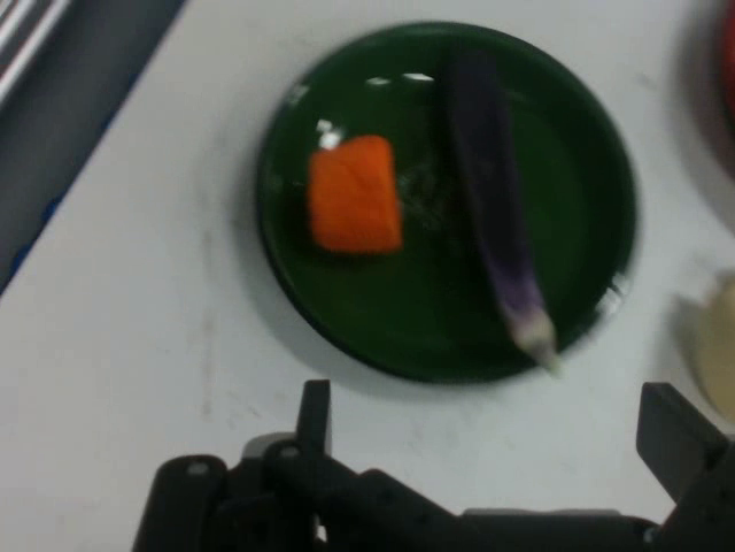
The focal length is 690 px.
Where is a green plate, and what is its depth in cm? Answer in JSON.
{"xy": [415, 313], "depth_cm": 38.8}
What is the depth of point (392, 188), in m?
0.372
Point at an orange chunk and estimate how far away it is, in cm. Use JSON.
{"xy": [353, 196], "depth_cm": 37.0}
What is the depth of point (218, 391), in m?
0.379
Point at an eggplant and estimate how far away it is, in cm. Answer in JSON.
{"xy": [478, 112], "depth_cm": 39.0}
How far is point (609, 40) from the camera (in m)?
0.444
